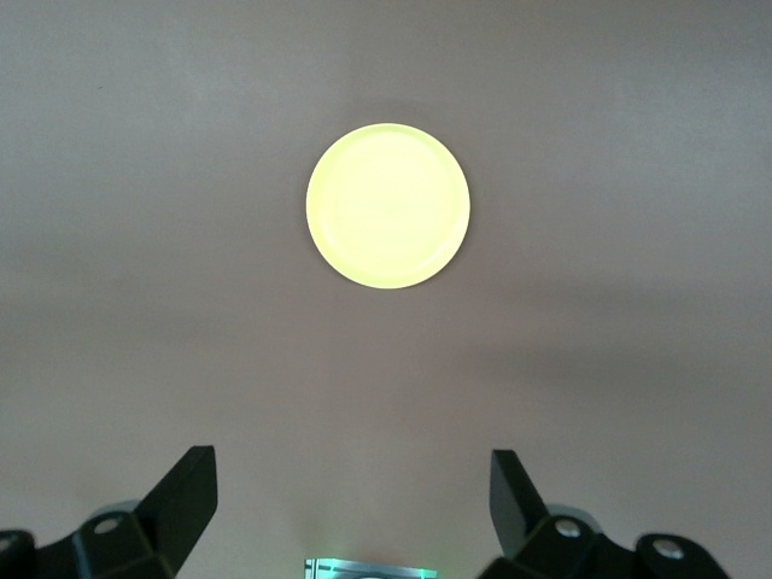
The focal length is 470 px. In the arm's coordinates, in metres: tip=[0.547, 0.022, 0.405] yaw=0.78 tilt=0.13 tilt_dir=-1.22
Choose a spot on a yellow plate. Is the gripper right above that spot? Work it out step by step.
Yellow plate: at (387, 202)
Spot straight below the gripper: (394, 262)
Offset right in the picture ≈ -0.007 m
Offset up in the picture ≈ 0.071 m
Picture right, in the arm's axes = (cos(yaw), sin(yaw)) = (cos(0.78), sin(0.78)) = (0.711, 0.703)
Picture up, in the arm's axes = (-sin(yaw), cos(yaw)) = (-0.703, 0.711)
Move = offset right · picture right + offset up · picture up = -0.007 · (0.711, 0.703) + 0.071 · (-0.703, 0.711) = (-0.055, 0.046) m
New position = tip + move = (0.547, 0.022) + (-0.055, 0.046) = (0.492, 0.068) m
Length of the move = √((-0.055)² + 0.046²) = 0.072 m
Lined up (within 0.02 m)? 0.072 ≥ 0.02, so no
